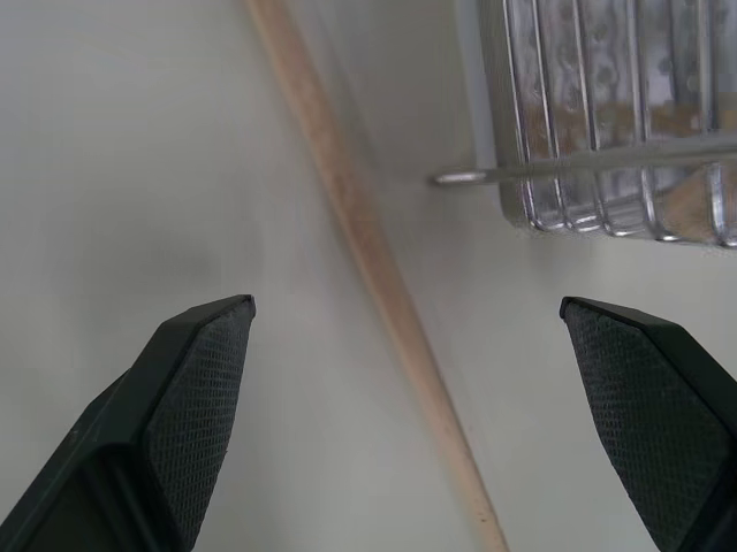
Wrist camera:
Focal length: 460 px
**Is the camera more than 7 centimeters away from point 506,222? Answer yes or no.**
yes

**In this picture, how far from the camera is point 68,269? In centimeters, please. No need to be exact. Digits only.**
10

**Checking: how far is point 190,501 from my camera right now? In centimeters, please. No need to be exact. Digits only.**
7

